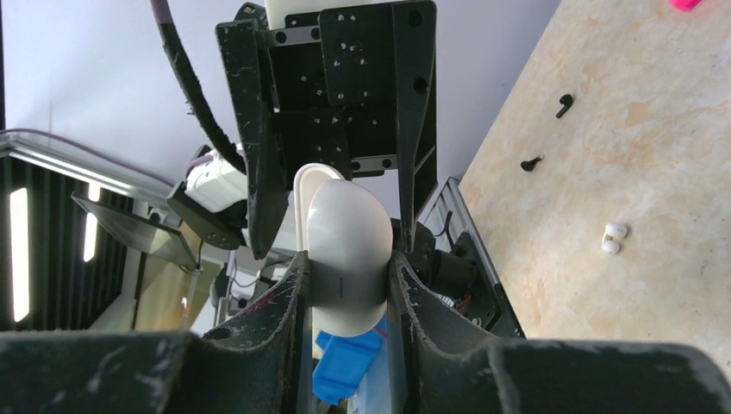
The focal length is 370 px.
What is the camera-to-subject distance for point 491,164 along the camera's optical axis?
2.089 ft

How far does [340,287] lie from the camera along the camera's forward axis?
0.409 feet

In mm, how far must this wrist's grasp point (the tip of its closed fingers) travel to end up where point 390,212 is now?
697

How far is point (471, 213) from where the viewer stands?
0.645m

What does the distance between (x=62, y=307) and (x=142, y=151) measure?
141.07 inches

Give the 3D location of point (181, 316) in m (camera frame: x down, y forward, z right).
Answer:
(1.163, 4.011, -1.997)

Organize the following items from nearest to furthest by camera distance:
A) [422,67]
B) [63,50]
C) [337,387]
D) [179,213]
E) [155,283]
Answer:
1. [422,67]
2. [179,213]
3. [63,50]
4. [337,387]
5. [155,283]

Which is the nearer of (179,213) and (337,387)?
(179,213)

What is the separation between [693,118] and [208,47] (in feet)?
2.368

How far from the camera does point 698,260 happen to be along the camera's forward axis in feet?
0.847

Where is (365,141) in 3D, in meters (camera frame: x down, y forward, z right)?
(-0.041, 0.227, 0.000)

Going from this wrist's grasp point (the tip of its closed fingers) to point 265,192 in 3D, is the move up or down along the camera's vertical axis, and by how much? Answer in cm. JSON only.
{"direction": "up", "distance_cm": 2.8}

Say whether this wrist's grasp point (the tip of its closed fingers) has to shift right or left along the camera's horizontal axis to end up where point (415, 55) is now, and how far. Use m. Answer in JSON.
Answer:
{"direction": "right", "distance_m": 0.028}

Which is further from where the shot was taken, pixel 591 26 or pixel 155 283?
pixel 155 283

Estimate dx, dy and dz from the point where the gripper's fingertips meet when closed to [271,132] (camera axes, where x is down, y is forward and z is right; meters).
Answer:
(-0.061, 0.048, -0.046)

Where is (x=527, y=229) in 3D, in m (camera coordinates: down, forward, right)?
(0.026, 0.468, 0.204)

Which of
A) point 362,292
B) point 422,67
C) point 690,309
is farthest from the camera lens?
point 690,309

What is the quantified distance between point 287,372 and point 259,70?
16.4 centimetres

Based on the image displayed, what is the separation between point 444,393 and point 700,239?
0.309m

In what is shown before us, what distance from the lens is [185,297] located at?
3.888 metres

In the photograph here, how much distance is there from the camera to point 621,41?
1.371ft

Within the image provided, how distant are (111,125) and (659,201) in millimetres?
930

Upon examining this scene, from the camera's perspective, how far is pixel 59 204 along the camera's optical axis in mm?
2832

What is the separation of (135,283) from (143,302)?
10.13 inches

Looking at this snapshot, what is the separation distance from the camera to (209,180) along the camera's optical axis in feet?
1.429

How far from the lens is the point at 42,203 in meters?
2.680

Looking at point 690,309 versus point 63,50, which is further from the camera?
point 63,50
